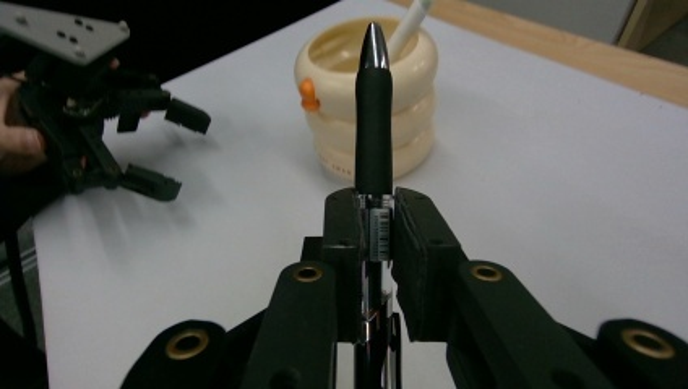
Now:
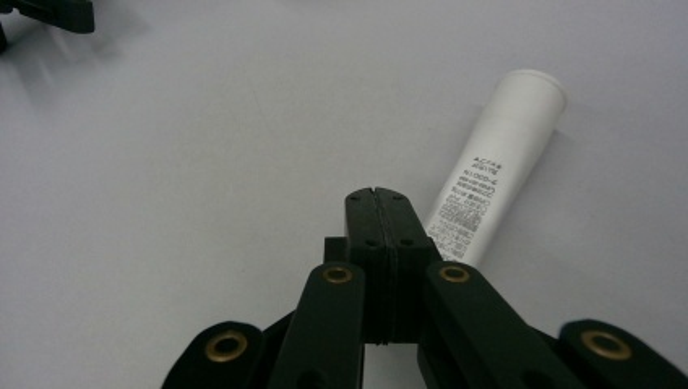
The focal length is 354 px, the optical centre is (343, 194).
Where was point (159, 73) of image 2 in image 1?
[228, 257]
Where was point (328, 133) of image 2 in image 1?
hidden
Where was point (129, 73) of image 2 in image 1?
[199, 248]
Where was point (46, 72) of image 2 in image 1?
[119, 223]
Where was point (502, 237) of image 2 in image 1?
out of view
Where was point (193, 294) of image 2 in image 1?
out of view
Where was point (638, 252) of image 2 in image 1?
out of view
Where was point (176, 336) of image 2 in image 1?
out of view
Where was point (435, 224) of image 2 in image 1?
out of view
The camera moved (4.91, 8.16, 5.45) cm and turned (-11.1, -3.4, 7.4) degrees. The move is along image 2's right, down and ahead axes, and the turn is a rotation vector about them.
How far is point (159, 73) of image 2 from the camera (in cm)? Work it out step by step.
Match in image 1: (228, 257)
Lens distortion: small
With the camera's turn undone = (228, 257) rotated by (11.1, 3.4, -7.4) degrees = (257, 200)
Shift in y = 200 - 73 = 127 px
Pixels from centre = 200 - 194 = 6 px
Depth = (focal length · move down - pixels from centre · move ahead) / shift = (354 · 8.16 - 6 · 5.45) / 127 = (2888.64 - 32.7) / 127 = 2855.94 / 127 = 22.5 cm
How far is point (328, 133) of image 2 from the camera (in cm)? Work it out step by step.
Match in image 1: hidden, so can't triangulate
Estimated depth ≈ 16.1 cm
